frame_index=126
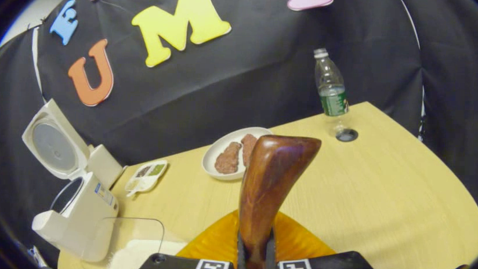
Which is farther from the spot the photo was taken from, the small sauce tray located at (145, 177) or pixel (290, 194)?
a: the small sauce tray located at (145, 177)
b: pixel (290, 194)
a

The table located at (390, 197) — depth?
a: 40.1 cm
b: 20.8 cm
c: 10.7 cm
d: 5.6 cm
b

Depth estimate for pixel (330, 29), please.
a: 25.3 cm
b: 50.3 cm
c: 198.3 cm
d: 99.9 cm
b

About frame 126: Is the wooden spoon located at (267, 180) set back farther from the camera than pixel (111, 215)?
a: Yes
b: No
b

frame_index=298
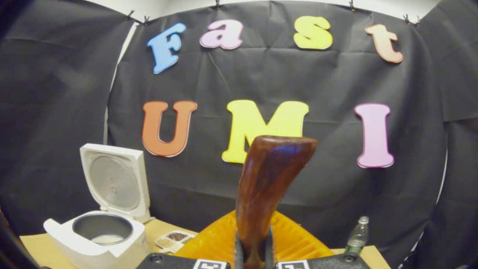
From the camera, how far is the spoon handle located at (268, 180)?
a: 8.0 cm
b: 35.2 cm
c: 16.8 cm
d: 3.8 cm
a

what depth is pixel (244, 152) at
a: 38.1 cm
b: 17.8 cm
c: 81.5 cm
c

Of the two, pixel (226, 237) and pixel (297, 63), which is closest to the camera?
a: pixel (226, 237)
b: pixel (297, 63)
a

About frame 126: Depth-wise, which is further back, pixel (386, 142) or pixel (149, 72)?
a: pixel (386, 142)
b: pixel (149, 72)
b

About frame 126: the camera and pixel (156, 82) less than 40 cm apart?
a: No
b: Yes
a

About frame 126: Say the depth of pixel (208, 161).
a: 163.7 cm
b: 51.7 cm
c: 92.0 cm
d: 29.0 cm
b

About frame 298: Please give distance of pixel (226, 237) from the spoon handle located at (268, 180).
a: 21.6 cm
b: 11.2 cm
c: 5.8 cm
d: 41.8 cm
c

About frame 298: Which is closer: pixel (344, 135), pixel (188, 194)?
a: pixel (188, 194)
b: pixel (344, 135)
b

